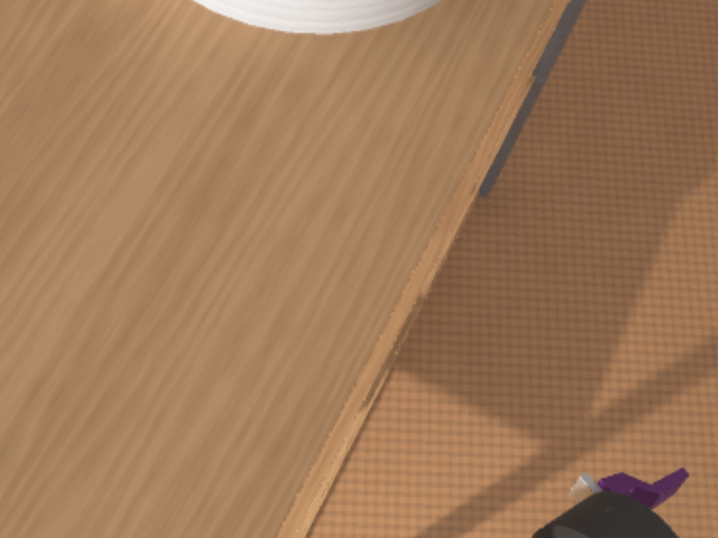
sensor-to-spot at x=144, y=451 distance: 22.9 centimeters
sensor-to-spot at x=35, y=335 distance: 23.5 centimeters
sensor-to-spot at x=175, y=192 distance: 25.0 centimeters
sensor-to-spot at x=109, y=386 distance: 23.3 centimeters
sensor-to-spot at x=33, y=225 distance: 24.4 centimeters
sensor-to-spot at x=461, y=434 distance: 83.3 centimeters
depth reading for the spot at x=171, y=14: 26.6 centimeters
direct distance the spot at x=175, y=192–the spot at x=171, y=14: 4.9 centimeters
